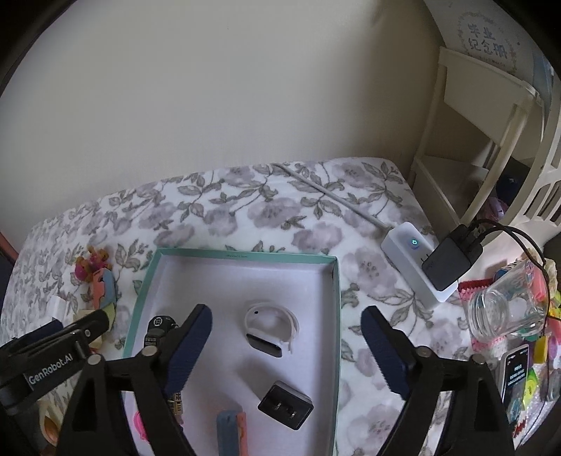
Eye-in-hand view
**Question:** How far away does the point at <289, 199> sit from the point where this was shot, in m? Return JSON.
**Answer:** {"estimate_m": 0.332}

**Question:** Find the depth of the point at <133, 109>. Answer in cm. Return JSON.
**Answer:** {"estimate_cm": 27.9}

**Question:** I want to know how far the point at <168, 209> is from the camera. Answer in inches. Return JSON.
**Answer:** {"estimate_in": 13.4}

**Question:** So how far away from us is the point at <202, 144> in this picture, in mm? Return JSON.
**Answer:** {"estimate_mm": 366}

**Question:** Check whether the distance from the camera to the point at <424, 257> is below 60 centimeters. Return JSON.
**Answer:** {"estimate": true}

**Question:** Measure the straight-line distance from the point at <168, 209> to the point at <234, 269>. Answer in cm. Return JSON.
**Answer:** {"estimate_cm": 18.7}

